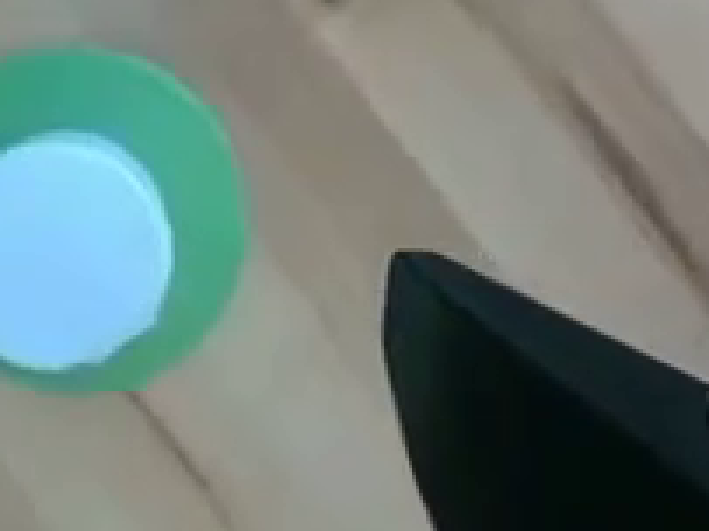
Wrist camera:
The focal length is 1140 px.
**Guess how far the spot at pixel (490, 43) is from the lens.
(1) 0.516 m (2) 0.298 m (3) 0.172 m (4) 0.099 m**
2

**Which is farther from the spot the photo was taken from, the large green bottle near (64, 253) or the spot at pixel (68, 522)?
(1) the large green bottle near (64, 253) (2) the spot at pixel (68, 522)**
2

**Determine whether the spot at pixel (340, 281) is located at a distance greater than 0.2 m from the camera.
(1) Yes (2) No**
1

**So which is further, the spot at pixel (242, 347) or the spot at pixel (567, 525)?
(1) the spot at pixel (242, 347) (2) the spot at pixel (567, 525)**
1

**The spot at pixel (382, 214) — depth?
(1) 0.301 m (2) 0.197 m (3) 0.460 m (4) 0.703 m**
1

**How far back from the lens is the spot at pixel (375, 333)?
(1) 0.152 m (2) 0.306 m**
2

